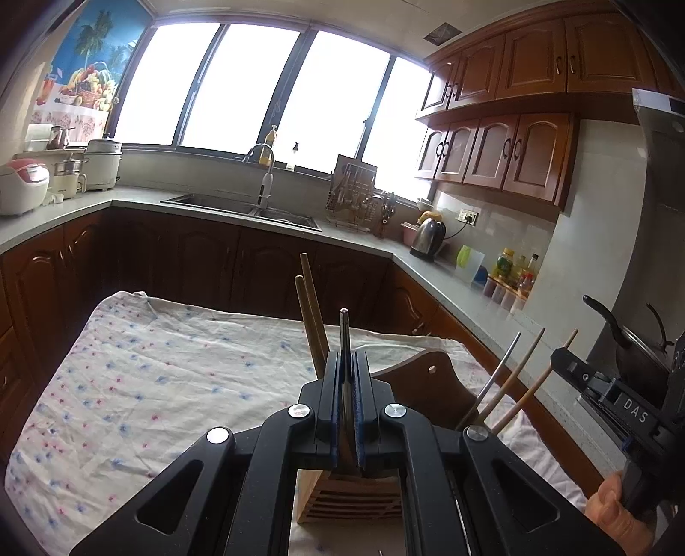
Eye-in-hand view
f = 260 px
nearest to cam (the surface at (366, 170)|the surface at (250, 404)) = the surface at (250, 404)
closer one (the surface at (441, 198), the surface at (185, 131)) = the surface at (185, 131)
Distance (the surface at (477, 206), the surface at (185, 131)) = 2.0 metres
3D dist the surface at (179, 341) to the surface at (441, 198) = 2.0 metres
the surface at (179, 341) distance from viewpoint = 0.3 metres
